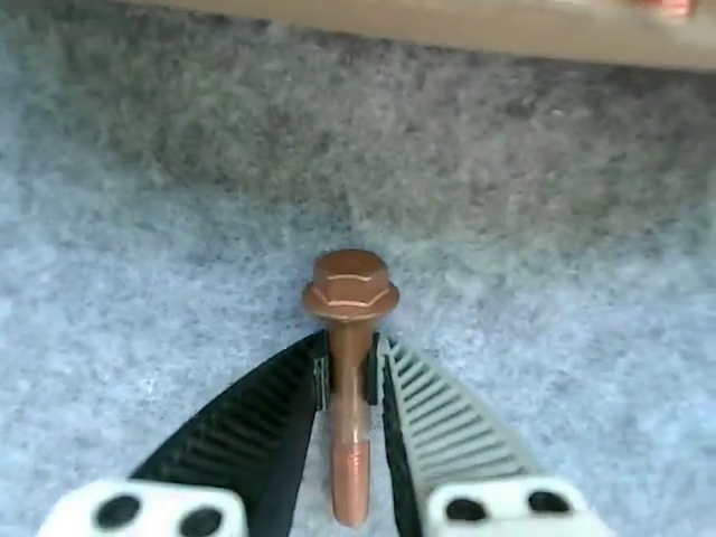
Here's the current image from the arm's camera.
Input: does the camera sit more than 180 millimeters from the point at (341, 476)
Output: No.
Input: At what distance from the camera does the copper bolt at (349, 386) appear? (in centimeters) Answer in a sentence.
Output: The copper bolt at (349, 386) has a depth from the camera of 12.3 centimeters.
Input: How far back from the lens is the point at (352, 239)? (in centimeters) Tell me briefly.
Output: The depth of the point at (352, 239) is 12.6 centimeters.
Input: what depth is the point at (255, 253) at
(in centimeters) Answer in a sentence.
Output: The point at (255, 253) lies at roughly 12.7 centimeters from the camera.
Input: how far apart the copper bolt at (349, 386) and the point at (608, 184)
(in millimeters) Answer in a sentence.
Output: In the real scene, the copper bolt at (349, 386) and the point at (608, 184) are separated by 77 millimeters, point to point.
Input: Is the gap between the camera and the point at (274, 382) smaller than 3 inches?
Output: No.
